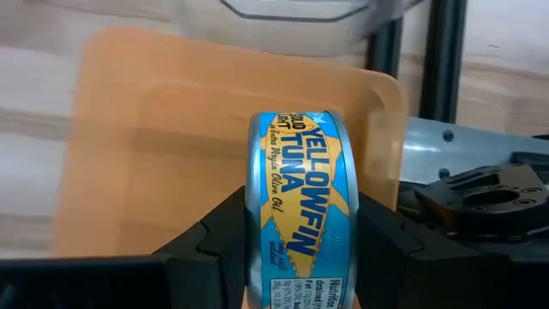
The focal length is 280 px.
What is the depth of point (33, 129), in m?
0.20
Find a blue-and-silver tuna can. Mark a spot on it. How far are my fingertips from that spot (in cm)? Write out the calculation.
Where the fingertips would meet: pixel (300, 199), depth ≈ 10.9 cm
Blue-and-silver tuna can: pixel (302, 189), depth ≈ 8.4 cm
Ahead = object depth - fingertip depth = 8.4 - 10.9 = -2.5 cm
Right of the fingertips ≈ -0.2 cm
Down from the fingertips ≈ -0.7 cm
Distance = √(ahead² + right² + down²) = √((-2.5)² + (-0.2)² + (-0.7)²) = 2.6 cm
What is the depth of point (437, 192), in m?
0.12
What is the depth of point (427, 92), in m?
0.23
